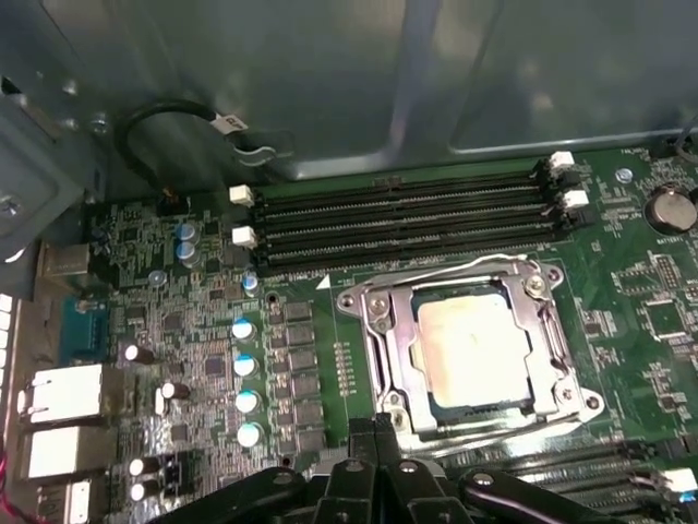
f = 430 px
depth to point (89, 403): 14.5 cm.
thin silver lever in frame: Yes.
green board pixel: (197, 340)
nearer item, point (27, 51) vs point (161, 460): Point (27, 51).
